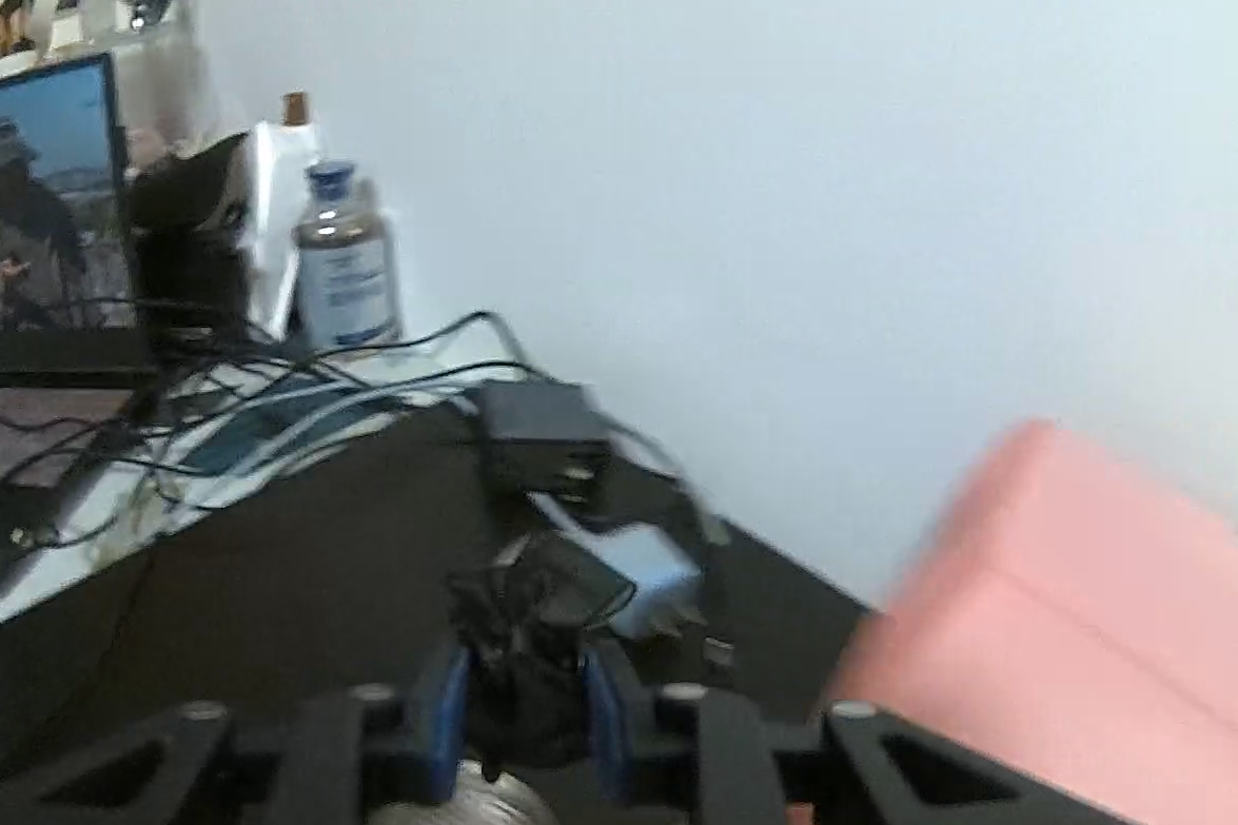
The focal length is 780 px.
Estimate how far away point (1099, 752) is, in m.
0.178
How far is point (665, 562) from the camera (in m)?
0.307
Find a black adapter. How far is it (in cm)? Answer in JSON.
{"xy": [542, 433], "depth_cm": 37.5}
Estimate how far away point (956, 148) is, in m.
0.235
